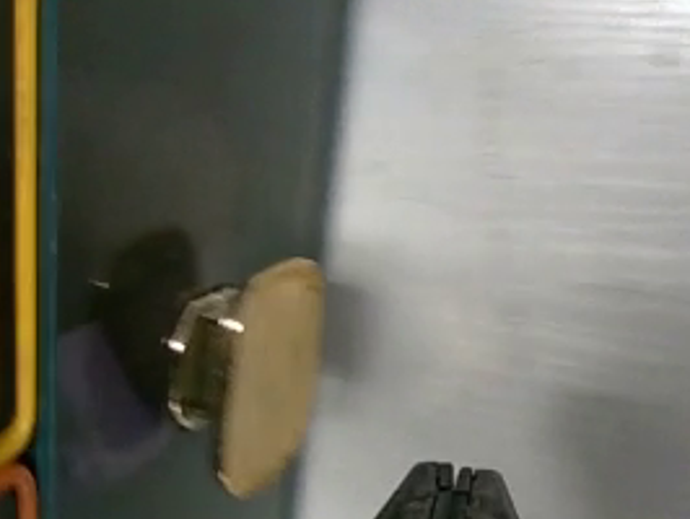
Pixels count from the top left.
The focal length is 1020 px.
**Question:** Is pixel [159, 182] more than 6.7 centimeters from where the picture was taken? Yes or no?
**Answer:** yes

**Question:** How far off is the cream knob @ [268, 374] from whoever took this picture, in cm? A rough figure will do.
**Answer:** 17 centimeters

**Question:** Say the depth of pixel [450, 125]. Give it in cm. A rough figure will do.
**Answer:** 19 centimeters

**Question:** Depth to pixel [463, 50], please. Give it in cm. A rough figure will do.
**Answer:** 19 centimeters

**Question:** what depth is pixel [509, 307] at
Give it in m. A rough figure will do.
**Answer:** 0.19 meters

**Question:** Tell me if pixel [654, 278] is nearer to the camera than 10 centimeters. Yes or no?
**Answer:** no

